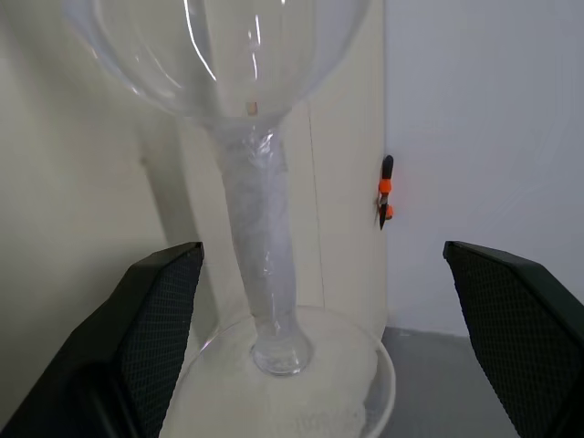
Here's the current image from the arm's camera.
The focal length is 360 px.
### I need the depth offset of the spot at (394,90) relative to the spot at (164,397), please. Write numbers in words.
forty-eight centimetres

### Tell me the distance from the viewpoint to the spot at (373,169). Write numbers in words.
fifty-two centimetres

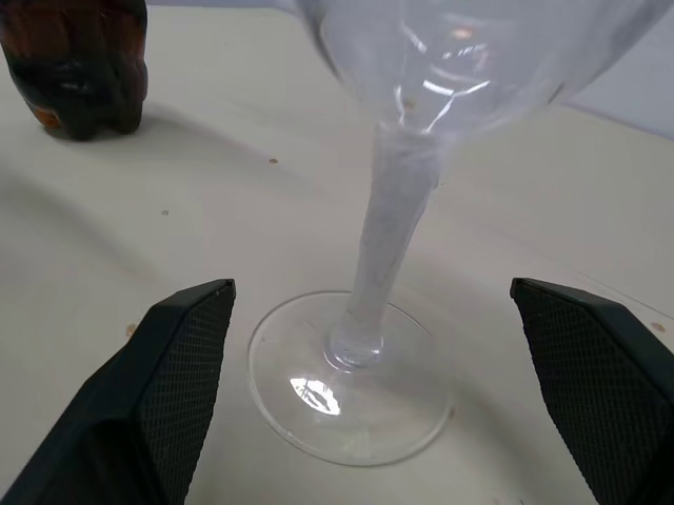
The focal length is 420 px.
### I need the depth offset of the spot at (646,305) relative to the spot at (134,342), please. Write numbers in words.
thirteen centimetres

### Tell me the distance from the viewpoint to the spot at (98,101). Write numbers in words.
twenty-three centimetres

